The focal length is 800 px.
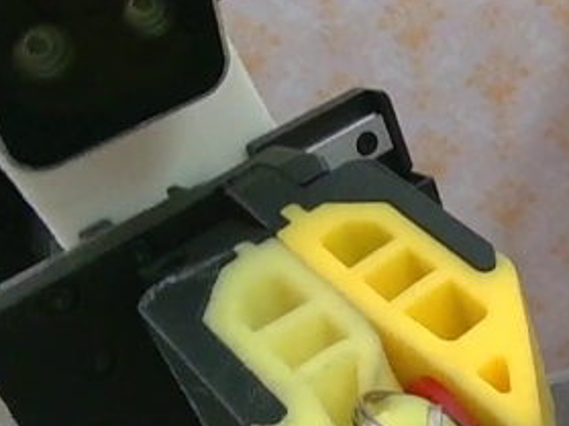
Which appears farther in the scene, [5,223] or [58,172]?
[5,223]

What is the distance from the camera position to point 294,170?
0.161 m

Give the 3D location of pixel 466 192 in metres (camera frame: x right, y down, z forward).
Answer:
(0.171, -0.019, 0.736)

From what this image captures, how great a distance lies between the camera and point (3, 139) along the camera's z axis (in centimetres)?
13.6

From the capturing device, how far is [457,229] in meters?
0.140

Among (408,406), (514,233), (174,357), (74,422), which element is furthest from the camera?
(514,233)

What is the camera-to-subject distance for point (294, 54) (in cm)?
68.0

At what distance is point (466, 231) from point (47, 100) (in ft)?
0.237

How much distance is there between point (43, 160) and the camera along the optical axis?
0.467 feet

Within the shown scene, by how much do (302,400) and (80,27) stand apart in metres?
0.068

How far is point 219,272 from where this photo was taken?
0.142m

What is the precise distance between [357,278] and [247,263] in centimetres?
2.0

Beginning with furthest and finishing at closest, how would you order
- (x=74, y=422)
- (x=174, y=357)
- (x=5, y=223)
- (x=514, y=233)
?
(x=514, y=233) > (x=5, y=223) > (x=74, y=422) > (x=174, y=357)

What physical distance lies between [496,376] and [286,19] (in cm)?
58.3

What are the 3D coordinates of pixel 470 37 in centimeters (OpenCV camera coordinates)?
(16.2, -15.4, 68.4)

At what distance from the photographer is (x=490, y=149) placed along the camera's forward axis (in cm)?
72.2

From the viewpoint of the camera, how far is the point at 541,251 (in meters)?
0.765

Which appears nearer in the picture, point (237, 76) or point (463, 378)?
point (463, 378)

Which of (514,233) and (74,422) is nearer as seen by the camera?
(74,422)

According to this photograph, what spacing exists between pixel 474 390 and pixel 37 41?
0.277 ft

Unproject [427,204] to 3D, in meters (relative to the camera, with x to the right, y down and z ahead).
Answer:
(0.026, -0.001, 0.146)

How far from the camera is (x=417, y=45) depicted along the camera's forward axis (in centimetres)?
68.3
